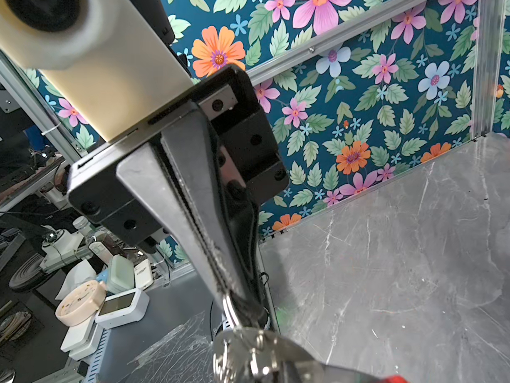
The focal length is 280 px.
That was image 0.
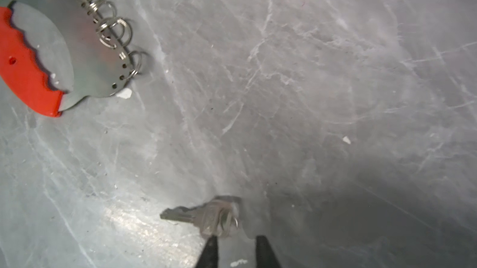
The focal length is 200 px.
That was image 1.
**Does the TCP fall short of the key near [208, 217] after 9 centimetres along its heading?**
nope

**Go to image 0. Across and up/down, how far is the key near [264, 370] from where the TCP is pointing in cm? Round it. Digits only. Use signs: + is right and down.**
(+0, -1)

